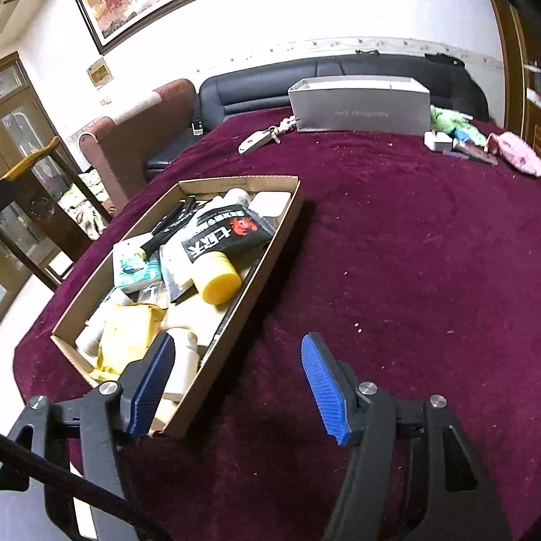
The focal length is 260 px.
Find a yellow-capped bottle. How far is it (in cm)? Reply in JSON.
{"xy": [214, 277], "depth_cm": 22.7}
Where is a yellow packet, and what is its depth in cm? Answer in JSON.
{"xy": [129, 337], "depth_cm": 20.5}
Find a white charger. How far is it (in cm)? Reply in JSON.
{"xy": [437, 140], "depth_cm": 30.5}
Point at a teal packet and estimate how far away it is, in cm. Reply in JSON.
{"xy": [133, 266], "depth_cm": 28.2}
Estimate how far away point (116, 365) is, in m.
0.191
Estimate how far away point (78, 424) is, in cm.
6.0
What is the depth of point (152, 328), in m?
0.214
